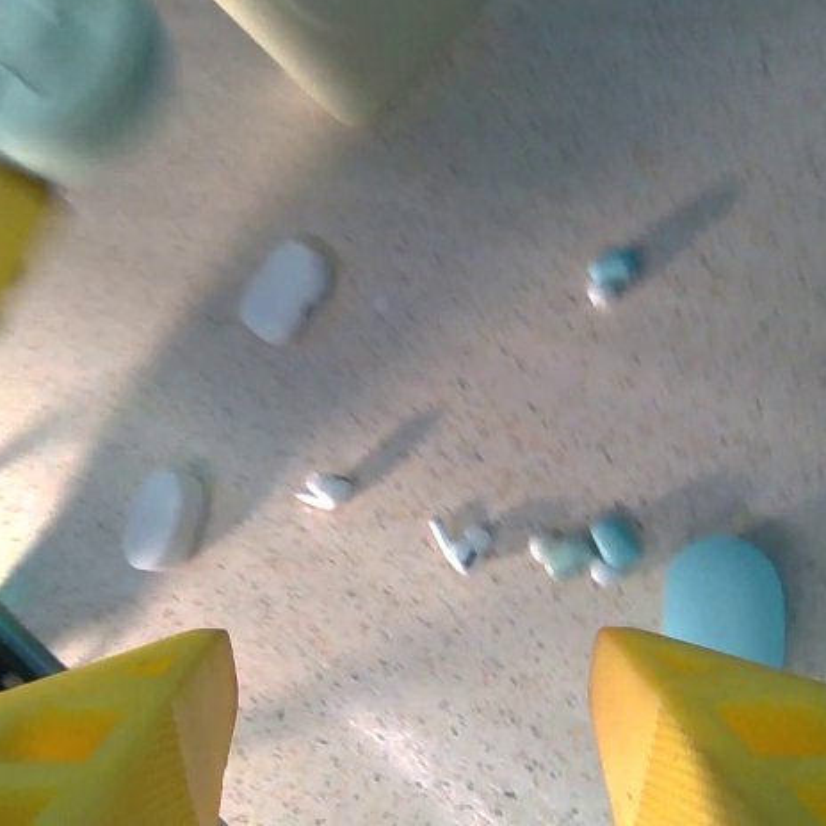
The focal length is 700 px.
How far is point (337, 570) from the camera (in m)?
0.359
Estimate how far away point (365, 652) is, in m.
0.340
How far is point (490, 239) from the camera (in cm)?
36.3
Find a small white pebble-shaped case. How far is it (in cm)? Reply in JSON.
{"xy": [289, 283], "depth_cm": 40.2}
